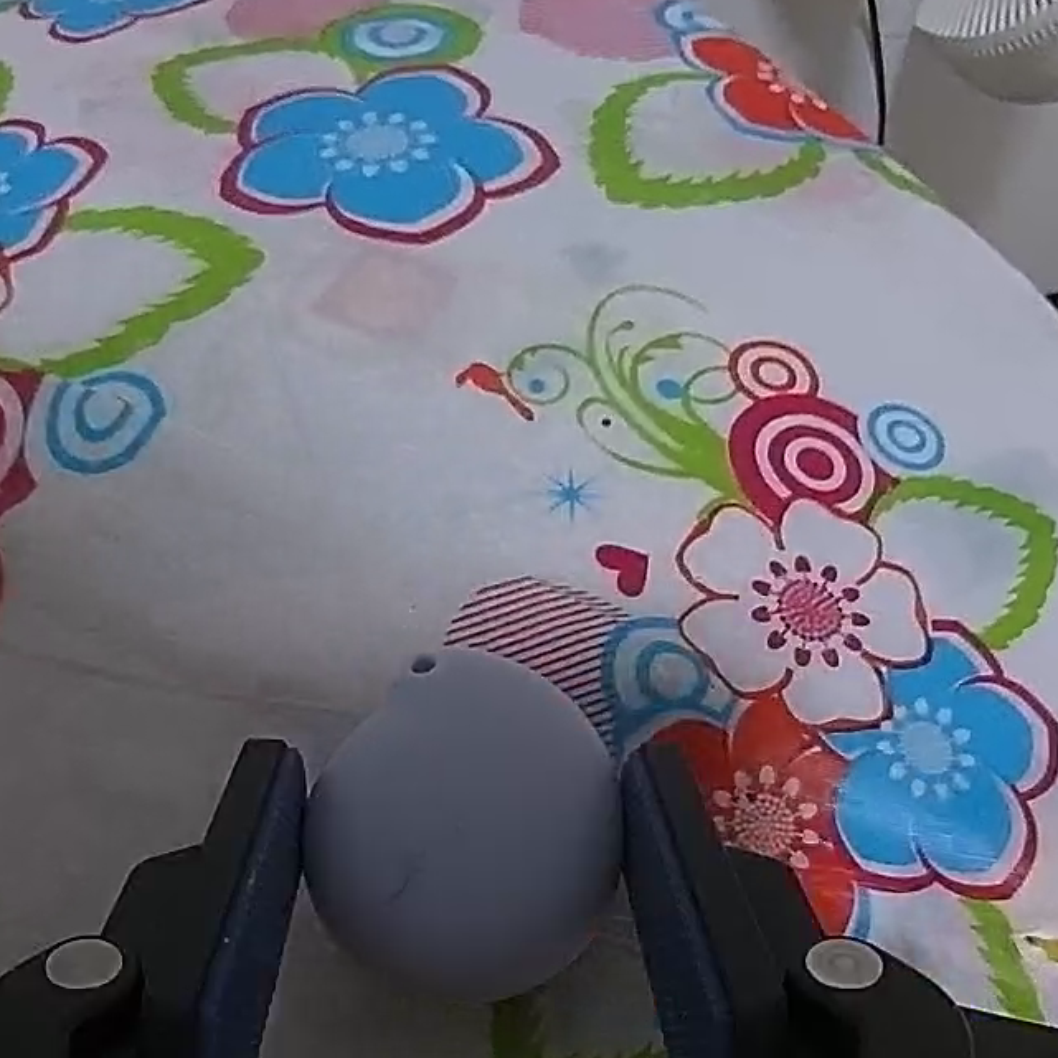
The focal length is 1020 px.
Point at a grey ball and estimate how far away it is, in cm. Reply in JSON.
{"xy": [462, 839], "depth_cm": 11.1}
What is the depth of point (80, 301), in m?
0.209
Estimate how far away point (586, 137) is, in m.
0.241
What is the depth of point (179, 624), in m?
0.157
